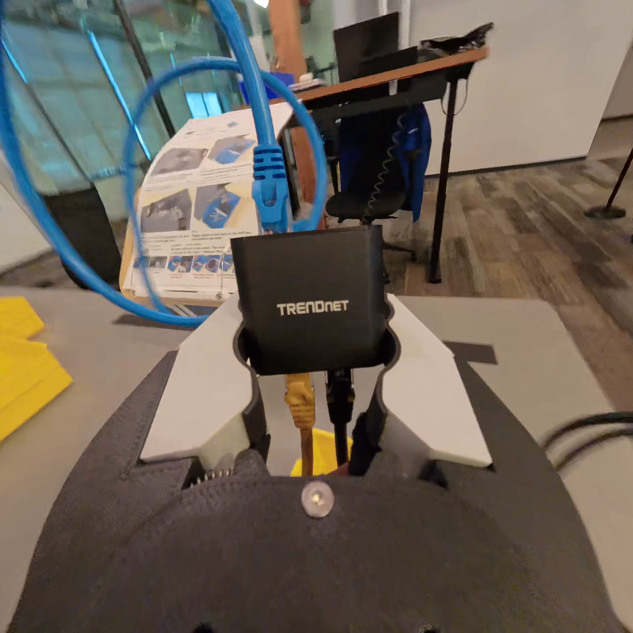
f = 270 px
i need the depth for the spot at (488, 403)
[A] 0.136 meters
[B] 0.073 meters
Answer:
[B] 0.073 meters
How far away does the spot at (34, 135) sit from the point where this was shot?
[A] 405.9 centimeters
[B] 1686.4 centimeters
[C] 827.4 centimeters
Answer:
[A] 405.9 centimeters
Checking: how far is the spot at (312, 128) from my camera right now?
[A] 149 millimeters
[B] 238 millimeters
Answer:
[A] 149 millimeters
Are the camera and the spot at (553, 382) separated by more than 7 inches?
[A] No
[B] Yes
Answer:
[B] Yes
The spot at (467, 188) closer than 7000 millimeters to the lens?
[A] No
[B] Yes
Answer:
[B] Yes
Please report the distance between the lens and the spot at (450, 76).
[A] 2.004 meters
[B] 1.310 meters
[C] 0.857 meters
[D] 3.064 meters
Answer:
[B] 1.310 meters
